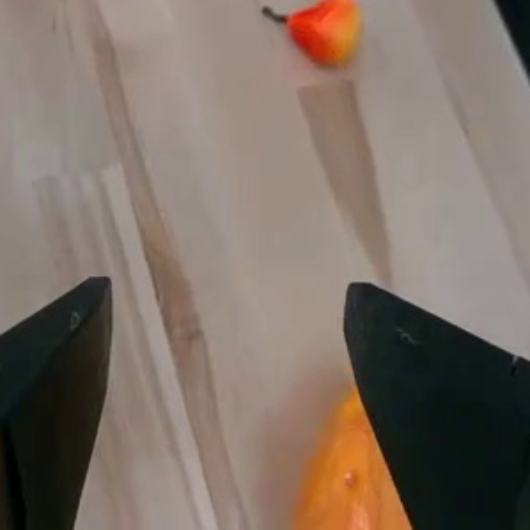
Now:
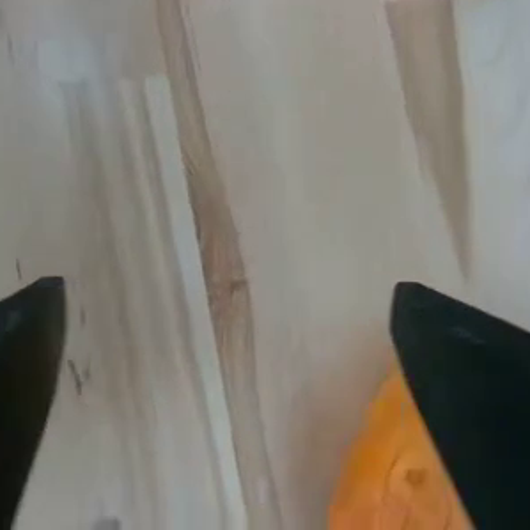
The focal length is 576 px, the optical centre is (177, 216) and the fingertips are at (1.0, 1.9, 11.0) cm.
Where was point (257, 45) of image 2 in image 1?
[194, 133]
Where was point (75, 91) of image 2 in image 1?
[44, 185]
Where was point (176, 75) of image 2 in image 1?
[128, 164]
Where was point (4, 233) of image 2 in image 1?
out of view
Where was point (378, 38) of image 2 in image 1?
[294, 117]
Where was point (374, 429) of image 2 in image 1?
[324, 446]
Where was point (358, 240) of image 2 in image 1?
[295, 286]
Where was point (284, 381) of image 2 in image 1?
[243, 414]
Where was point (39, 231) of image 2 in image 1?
[21, 301]
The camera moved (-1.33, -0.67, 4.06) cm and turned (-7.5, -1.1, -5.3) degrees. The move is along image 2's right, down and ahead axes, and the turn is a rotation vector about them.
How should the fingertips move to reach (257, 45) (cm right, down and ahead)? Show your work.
In image 1: (194, 133)
Lens distortion: small
Corrected for the turn = (194, 133) rotated by (7.5, 1.1, 5.3) degrees = (217, 57)
Disparity in x = 217 - 257 = -40 px
Pixels from centre = 217 - 177 = 40 px
Depth = (focal length * move right - pixels from centre * move ahead) / disparity = (576 * (-1.33) - 40 * 4.06) / (-40) = (-766.08 - 162.4) / (-40) = -928.48 / (-40) = 23.2 cm
Right of the camera = (x - centre x) * depth / focal length = (257 - 177) * 23.2 / 576 = 3.2 cm
Down from the camera = (y - centre y) * depth / focal length = (45 - 216) * 23.2 / 576 = -6.9 cm
From the fingertips = (right, down, depth) - fingertips = (3.2, -6.9, 23.2) - (1.0, 1.9, 11.0) = (2.2, -8.8, 12.2) cm
Would the fingertips close on that exact spot? no
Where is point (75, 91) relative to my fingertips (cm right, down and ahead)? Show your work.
In image 1: (44, 185)
Lens distortion: small, but the shift is too small to rely on once the turn is undone
Depth: about 21.2 cm
Right of the camera = (x - centre x) * depth / focal length = (75 - 177) * 21.2 / 576 = -3.8 cm
Down from the camera = (y - centre y) * depth / focal length = (91 - 216) * 21.2 / 576 = -4.6 cm
From the fingertips = (right, down, depth) - fingertips = (-3.8, -4.6, 21.2) - (1.0, 1.9, 11.0) = (-4.8, -6.5, 10.2) cm
Would the fingertips close on that exact spot? no
